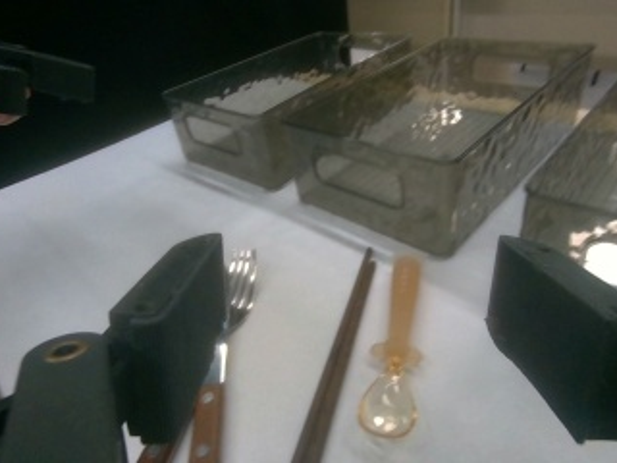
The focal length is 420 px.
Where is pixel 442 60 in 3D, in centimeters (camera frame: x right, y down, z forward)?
(15.4, -19.6, 47.5)

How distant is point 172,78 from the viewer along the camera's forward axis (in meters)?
1.074

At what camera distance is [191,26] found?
1.053 m

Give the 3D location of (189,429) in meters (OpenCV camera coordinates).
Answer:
(-0.060, 0.100, 0.213)

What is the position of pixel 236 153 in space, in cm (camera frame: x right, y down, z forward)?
(-6.8, -7.4, 40.0)

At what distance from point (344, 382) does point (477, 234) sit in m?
0.155

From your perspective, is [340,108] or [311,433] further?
[340,108]

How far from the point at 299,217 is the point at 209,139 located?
13.7 centimetres

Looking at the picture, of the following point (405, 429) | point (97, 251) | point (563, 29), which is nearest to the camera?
point (405, 429)

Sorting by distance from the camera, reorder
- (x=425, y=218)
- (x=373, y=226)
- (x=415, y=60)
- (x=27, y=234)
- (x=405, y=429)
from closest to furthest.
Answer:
(x=405, y=429), (x=425, y=218), (x=373, y=226), (x=27, y=234), (x=415, y=60)

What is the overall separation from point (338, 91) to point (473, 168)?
15.8 cm

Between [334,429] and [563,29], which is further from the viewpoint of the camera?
[563,29]

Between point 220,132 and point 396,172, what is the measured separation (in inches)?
7.78

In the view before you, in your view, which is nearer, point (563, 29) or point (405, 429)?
point (405, 429)

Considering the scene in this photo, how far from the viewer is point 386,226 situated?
1.020 feet

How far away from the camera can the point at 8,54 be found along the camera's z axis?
0.277 m

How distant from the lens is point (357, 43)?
0.557 metres

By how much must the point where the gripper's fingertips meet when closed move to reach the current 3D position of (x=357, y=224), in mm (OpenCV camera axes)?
(28, -12, 225)

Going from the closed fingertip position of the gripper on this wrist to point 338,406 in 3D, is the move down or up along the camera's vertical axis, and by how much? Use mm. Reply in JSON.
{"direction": "down", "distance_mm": 83}

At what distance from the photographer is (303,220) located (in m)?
0.355

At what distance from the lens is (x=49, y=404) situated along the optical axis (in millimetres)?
53

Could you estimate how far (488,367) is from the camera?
8.61 inches

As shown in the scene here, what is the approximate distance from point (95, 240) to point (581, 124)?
390 mm

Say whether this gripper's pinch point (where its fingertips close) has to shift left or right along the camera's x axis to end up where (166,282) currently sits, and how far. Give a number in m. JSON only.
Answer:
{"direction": "left", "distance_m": 0.037}

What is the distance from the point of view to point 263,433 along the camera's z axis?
0.688ft

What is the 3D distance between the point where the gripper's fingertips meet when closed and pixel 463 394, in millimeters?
140

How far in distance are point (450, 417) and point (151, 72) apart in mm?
1064
